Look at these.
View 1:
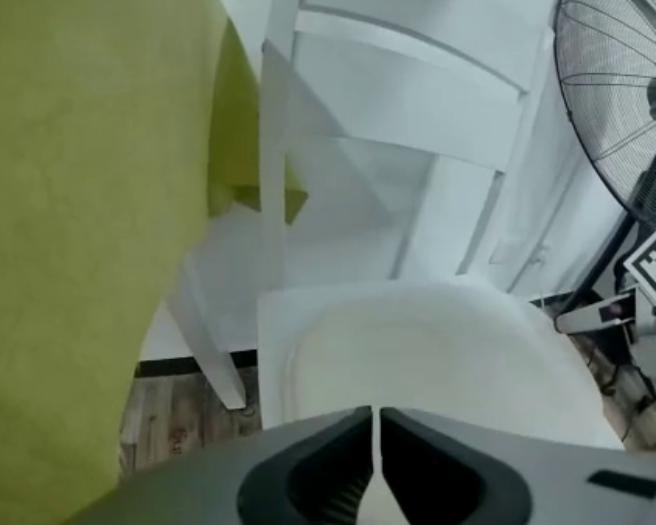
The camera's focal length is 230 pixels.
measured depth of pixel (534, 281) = 80.8 cm.
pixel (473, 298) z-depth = 32.1 cm.
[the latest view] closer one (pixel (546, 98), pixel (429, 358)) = Pixel (429, 358).
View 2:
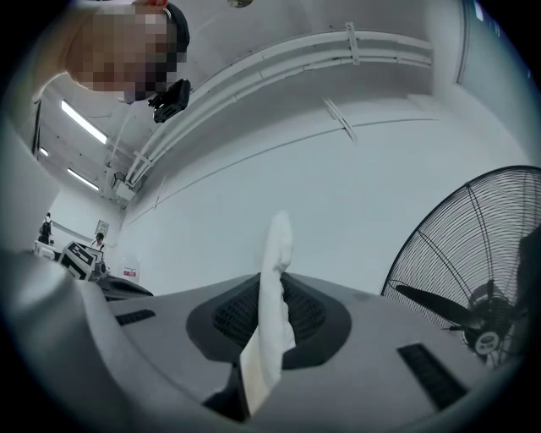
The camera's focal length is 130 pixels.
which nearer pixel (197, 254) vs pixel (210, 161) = Pixel (197, 254).
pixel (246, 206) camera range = 78.4 cm.
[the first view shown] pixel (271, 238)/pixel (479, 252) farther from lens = Pixel (479, 252).
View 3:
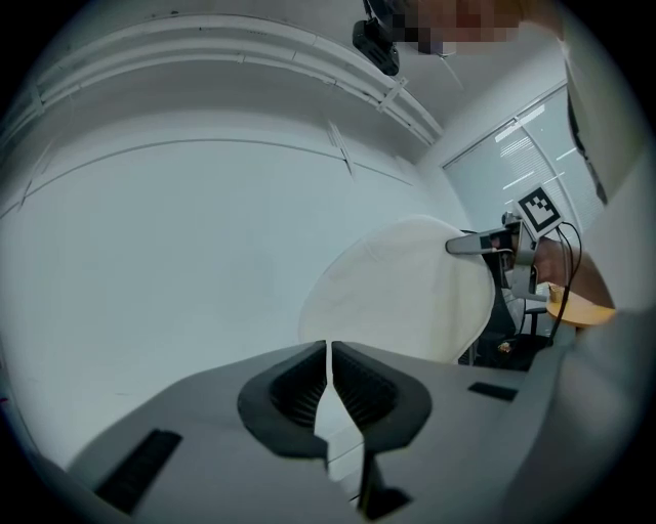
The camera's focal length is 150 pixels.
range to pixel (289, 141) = 79.5 cm.
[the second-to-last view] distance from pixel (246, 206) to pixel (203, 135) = 186.0 cm.
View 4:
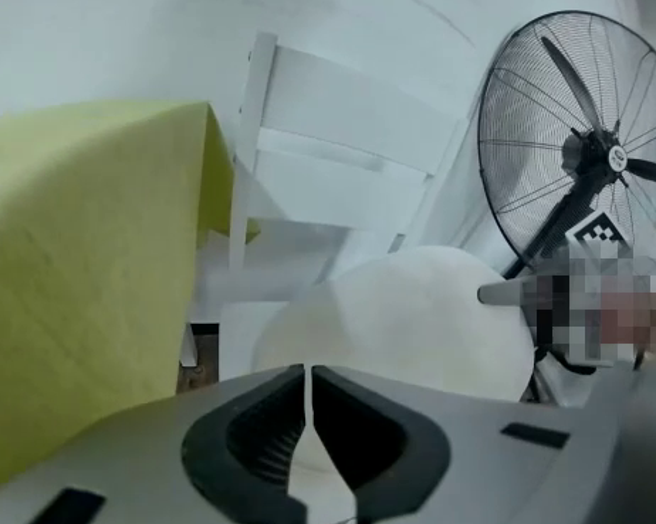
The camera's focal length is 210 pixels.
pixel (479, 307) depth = 25.1 cm.
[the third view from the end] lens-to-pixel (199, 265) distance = 75.9 cm.
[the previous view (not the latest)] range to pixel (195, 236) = 44.5 cm.
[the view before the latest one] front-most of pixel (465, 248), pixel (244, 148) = Pixel (465, 248).
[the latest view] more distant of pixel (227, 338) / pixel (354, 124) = Pixel (227, 338).
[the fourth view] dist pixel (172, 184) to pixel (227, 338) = 28.5 cm.
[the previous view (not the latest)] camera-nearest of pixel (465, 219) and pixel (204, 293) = Pixel (204, 293).
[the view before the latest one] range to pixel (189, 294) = 39.3 cm.
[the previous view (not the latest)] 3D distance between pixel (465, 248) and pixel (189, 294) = 69.6 cm.
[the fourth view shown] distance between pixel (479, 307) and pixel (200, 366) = 81.7 cm.
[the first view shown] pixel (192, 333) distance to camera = 38.8 cm.
